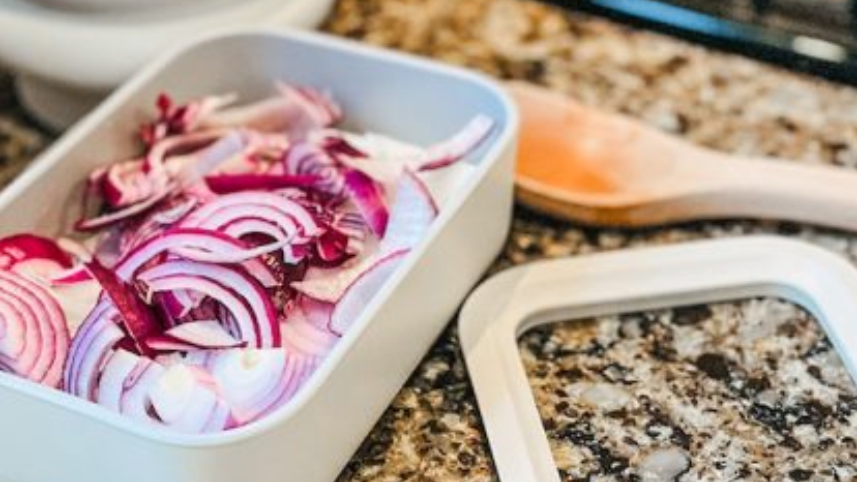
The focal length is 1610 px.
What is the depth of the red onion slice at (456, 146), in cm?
63.5
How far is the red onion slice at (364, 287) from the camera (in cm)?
56.6
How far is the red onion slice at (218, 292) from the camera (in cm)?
55.7
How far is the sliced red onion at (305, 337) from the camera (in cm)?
56.9
